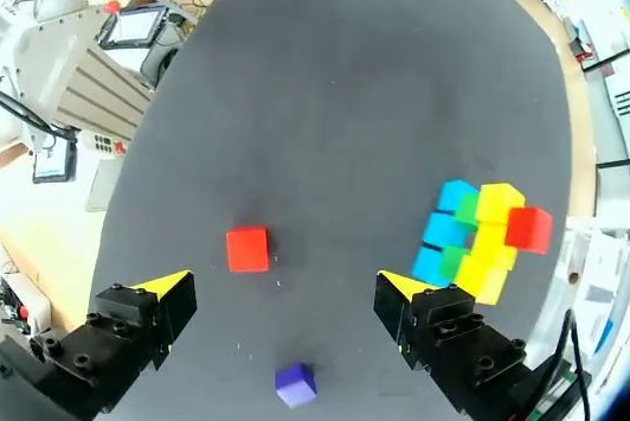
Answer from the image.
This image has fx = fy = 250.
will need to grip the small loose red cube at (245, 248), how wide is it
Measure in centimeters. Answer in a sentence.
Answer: The true width of the small loose red cube at (245, 248) is 3.2 cm.
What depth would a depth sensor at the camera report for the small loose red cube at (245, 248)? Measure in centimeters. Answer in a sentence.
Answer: From the viewpoint of this photo, the small loose red cube at (245, 248) is 17.9 cm away.
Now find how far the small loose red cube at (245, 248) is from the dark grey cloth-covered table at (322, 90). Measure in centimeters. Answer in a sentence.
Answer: As the crow flies, the dark grey cloth-covered table to the small loose red cube at (245, 248) is 15.5 cm.
